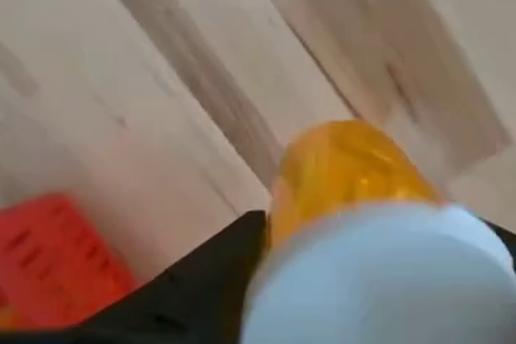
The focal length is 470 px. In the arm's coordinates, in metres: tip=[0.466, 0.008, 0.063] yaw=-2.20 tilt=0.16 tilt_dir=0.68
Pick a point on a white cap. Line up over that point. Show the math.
White cap: at (388, 311)
Spot straight below the gripper: (366, 228)
Offset right in the image ≈ 0.006 m
Offset up in the image ≈ 0.008 m (as if seen from straight overhead; perspective puts the point's pixel below the landing spot)
Image right, in the arm's axes = (cos(yaw), sin(yaw)) = (cos(-2.20), sin(-2.20)) = (-0.589, -0.808)
Image up, in the arm's axes = (-sin(yaw), cos(yaw)) = (0.808, -0.589)
Move = offset right × image right + offset up × image up = 0.006 × (-0.589, -0.808) + 0.008 × (0.808, -0.589) = (0.003, -0.010) m
New position = tip + move = (0.466, 0.008) + (0.003, -0.010) = (0.469, -0.002) m
Length of the move = √(0.003² + (-0.010)²) = 0.010 m
Lined up before moving (within 0.02 m)? 0.010 < 0.02, so yes
